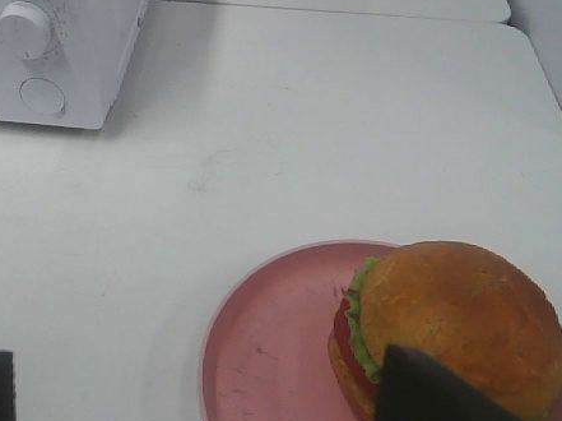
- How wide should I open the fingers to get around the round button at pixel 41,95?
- 4 cm
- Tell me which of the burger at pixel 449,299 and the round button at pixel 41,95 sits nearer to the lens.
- The burger
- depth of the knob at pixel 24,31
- 45 cm
